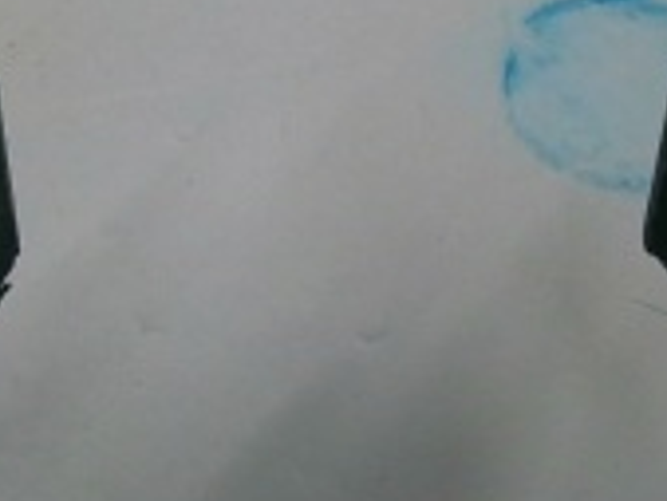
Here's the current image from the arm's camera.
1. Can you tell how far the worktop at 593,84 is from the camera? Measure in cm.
Roughly 15.9 cm.
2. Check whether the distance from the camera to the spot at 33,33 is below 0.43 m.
Yes.
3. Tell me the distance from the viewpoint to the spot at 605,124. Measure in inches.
Roughly 6.1 in.
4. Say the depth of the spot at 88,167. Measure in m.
Roughly 0.161 m.
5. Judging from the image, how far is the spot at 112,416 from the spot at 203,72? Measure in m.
Roughly 0.072 m.
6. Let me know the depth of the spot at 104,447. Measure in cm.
Roughly 13.2 cm.
